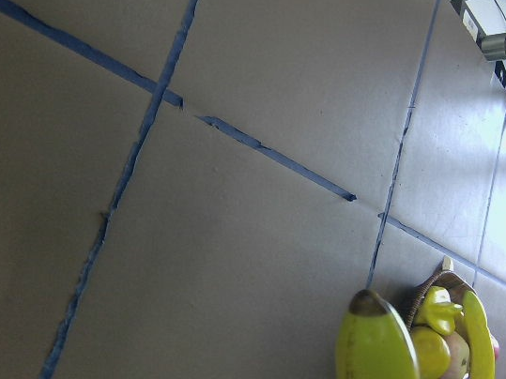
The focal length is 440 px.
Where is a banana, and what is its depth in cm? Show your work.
Location: (374, 348)
Opposite edges: (339, 334), (408, 334)
Span in pixels = 408 - 339 = 69 px
Real span ≈ 2.8 cm
Depth = focal length · real span / span in pixels = 440 · 2.8 / 69 = 17.9 cm
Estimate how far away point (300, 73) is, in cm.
48.9
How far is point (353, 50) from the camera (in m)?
0.56
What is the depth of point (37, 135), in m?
0.30
